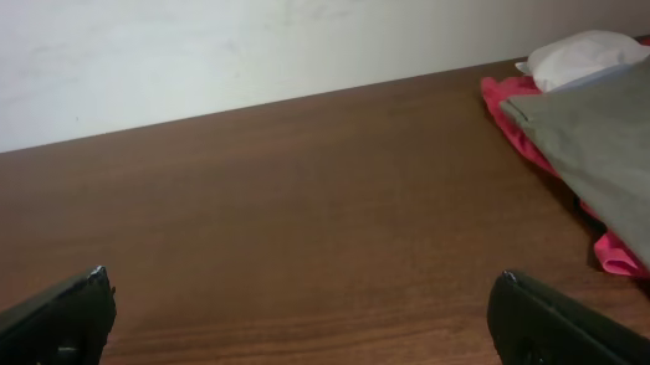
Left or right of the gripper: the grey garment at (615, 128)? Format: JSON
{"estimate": "right"}
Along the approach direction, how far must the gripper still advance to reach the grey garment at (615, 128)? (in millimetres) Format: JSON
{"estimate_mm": 257}
